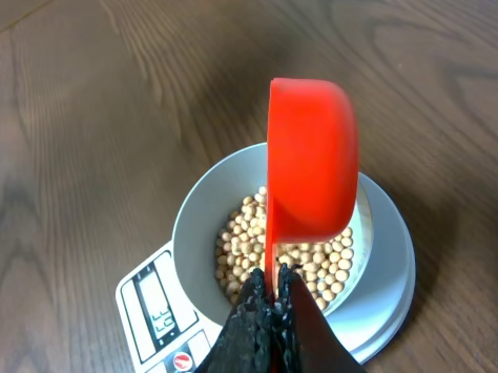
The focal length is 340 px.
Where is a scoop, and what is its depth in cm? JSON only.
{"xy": [312, 129], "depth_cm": 10.1}
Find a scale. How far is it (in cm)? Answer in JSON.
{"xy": [169, 332], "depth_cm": 25.0}
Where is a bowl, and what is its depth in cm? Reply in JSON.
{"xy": [232, 180], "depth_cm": 23.8}
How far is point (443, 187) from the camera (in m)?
0.264
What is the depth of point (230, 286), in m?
0.222
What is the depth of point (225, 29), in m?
0.465
